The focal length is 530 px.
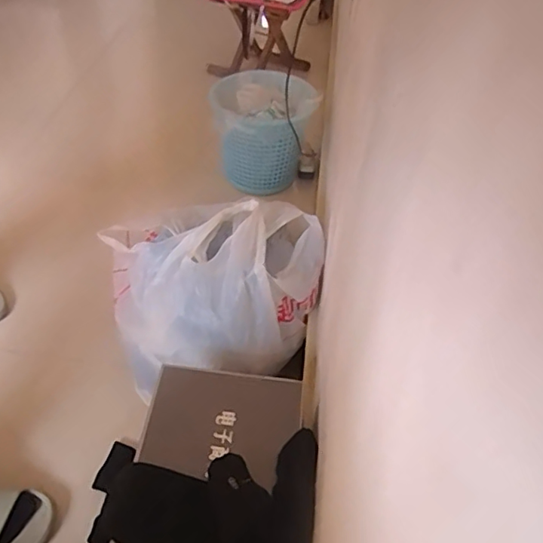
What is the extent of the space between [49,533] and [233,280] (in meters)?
0.455

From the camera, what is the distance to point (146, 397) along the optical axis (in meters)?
0.939

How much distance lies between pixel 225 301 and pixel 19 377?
0.538 m

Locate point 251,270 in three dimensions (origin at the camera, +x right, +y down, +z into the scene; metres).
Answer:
(-0.030, -0.002, 0.798)

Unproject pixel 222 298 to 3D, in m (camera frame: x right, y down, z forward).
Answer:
(-0.075, 0.040, 0.803)

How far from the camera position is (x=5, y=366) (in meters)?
1.050

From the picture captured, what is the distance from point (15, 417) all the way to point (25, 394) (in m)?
0.049

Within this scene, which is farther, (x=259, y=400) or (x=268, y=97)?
(x=268, y=97)

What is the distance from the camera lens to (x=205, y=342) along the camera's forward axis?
808mm

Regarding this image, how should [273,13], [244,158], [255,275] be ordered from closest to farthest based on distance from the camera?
[255,275] < [244,158] < [273,13]

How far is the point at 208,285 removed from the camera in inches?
32.17

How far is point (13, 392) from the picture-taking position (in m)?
1.035

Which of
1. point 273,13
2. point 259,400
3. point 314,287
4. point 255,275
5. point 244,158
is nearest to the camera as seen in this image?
point 259,400

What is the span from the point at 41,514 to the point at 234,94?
975 mm

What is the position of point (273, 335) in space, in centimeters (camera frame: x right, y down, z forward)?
(0.3, 10.1, 83.9)

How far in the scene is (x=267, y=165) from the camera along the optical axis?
1.278 metres

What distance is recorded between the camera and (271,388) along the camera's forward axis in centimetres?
70.1

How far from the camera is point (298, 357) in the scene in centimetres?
86.8

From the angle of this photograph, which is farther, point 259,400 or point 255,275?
point 255,275

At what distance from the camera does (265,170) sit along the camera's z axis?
1289 mm

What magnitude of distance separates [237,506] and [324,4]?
6.366 feet

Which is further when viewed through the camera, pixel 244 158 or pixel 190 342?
pixel 244 158

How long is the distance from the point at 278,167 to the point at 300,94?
0.575 feet
